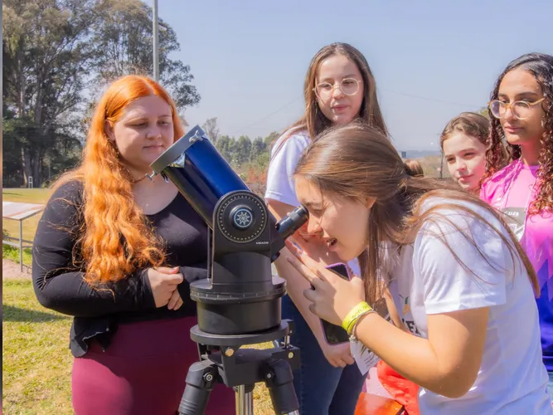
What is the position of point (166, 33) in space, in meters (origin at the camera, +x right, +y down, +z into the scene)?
(-1.92, -3.05, 9.96)

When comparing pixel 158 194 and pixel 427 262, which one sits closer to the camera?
pixel 427 262

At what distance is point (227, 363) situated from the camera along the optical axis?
3.46 ft

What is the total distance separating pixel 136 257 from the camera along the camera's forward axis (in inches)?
67.5

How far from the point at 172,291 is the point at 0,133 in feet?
2.53

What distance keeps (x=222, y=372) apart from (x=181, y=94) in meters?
9.02

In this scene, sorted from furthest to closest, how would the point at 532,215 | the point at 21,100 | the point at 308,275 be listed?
the point at 21,100, the point at 532,215, the point at 308,275

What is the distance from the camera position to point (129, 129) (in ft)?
6.14

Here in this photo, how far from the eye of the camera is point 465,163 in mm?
2487

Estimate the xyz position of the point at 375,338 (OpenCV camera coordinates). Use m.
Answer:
(0.20, 0.26, 1.12)

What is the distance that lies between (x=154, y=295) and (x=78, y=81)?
10198 mm

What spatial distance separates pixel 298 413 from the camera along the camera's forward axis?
1130 mm

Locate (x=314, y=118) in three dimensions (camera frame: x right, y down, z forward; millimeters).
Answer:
(144, -335, 2097)

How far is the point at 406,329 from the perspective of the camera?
141cm

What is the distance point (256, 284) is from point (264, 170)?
1123mm

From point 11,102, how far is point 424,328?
1002cm

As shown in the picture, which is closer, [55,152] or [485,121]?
[485,121]

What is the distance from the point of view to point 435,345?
1.05 meters

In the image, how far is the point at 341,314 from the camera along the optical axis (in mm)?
1170

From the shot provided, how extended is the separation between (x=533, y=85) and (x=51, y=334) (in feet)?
17.7

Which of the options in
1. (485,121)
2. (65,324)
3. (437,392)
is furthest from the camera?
(65,324)

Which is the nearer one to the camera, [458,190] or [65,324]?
[458,190]

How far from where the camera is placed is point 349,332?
3.83 ft
